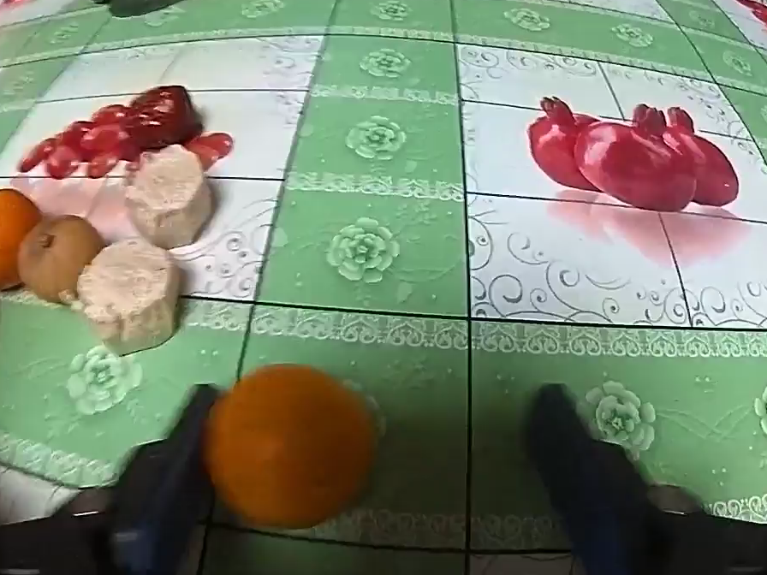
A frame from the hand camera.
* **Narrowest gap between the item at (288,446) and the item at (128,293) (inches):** 1.6 inches
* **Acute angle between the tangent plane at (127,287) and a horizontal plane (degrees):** 10 deg
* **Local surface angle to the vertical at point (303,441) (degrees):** 67 deg
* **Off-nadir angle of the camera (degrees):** 34 deg
